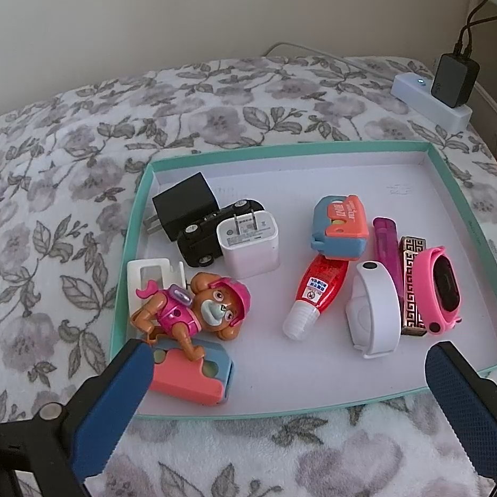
Prompt: Teleop here, how wide is the red glue bottle at column 323, row 278 so I can set the jaws?
Response: My estimate is 2.4 cm.

Prompt: Along its longest axis, how long is the red glue bottle at column 323, row 278?
Response: Around 6.6 cm long.

Prompt: I'm wondering how far the black plug at column 457, row 73 is from the black toy car at column 199, row 246.
Response: About 35.5 cm.

Prompt: camera to the black plug at column 457, row 73 distance pls
Response: Roughly 32.2 cm.

